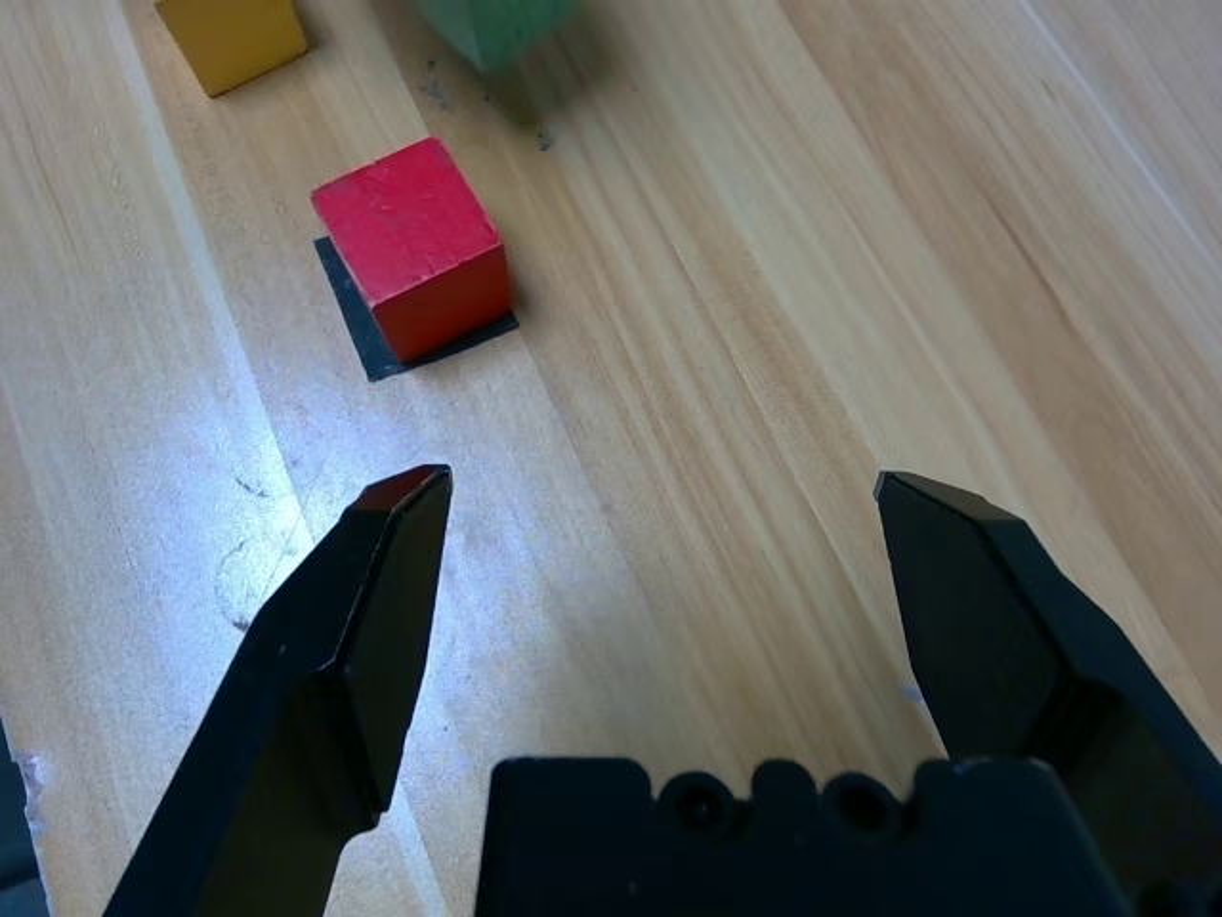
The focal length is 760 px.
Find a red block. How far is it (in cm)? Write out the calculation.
Pixel: (411, 245)
Edges: (377, 160), (463, 333)
Apparent span = sqrt((463 - 377)**2 + (333 - 160)**2) = 193 px
Real span ~ 5.3 cm
Distance = focal length * real span / apparent span = 760 * 5.3 / 193 = 20.9 cm
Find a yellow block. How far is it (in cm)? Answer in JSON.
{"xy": [233, 39], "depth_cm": 24.4}
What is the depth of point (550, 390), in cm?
23.2
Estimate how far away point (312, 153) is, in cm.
25.3
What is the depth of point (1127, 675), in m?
0.077
